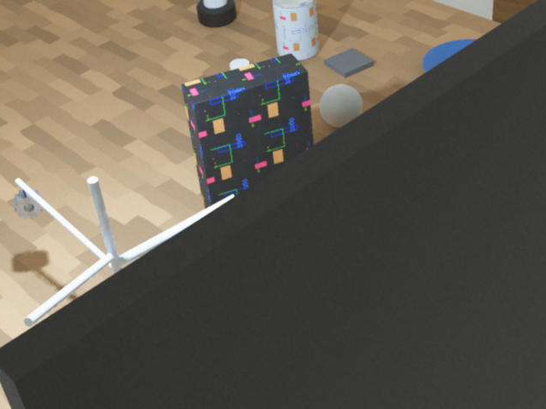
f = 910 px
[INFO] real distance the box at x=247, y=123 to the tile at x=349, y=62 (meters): 0.43
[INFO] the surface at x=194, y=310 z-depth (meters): 0.39
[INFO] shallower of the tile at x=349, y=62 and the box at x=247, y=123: box
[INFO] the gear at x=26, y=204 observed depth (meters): 1.13
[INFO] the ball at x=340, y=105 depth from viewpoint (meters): 1.38
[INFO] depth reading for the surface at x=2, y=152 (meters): 1.47
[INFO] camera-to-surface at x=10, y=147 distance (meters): 1.47
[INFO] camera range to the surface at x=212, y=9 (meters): 1.71
